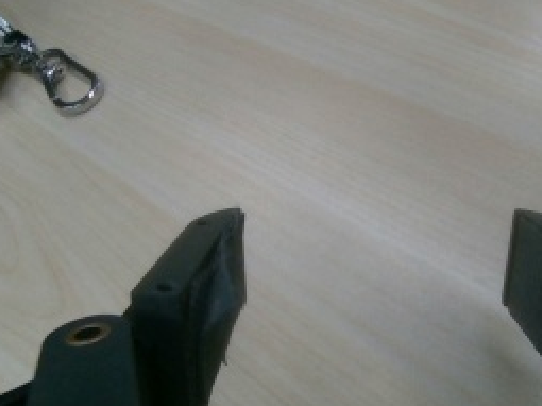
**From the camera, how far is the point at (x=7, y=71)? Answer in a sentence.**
The estimated depth of the point at (x=7, y=71) from the camera is 9.7 inches.

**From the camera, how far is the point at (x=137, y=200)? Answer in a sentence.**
The estimated depth of the point at (x=137, y=200) from the camera is 7.2 inches.

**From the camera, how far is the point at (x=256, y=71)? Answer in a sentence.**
The estimated depth of the point at (x=256, y=71) from the camera is 7.8 inches.

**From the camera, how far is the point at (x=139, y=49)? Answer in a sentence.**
The estimated depth of the point at (x=139, y=49) from the camera is 8.9 inches.

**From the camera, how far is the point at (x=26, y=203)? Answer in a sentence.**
The estimated depth of the point at (x=26, y=203) from the camera is 7.8 inches.

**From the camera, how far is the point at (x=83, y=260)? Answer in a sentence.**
The estimated depth of the point at (x=83, y=260) from the camera is 7.0 inches.

